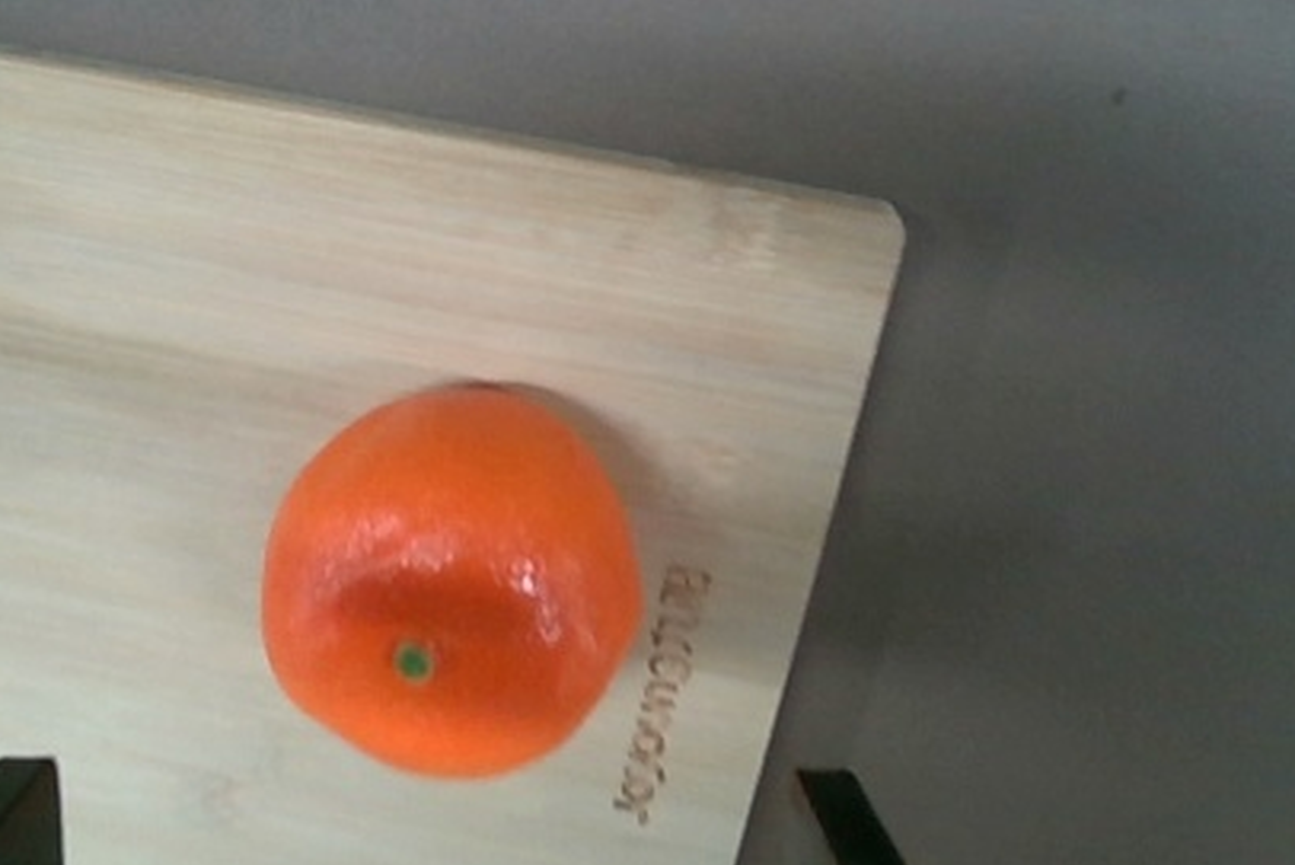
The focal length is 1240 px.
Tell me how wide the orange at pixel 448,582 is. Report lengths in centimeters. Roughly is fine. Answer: 7 cm.
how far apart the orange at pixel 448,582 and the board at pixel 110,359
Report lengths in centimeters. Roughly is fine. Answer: 10 cm.
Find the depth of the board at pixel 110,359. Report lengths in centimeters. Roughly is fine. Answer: 28 cm.
